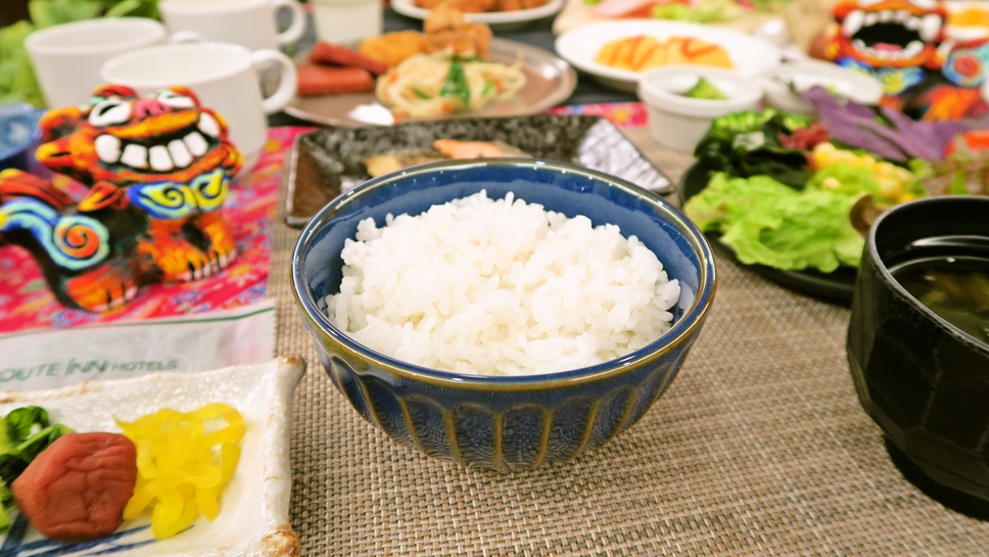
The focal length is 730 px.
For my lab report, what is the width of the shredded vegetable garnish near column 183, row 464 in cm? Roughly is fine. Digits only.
4

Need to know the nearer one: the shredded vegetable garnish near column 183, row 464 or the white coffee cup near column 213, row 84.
shredded vegetable garnish

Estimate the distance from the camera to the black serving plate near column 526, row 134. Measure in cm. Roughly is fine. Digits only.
41

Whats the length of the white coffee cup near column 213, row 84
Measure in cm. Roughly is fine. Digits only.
9

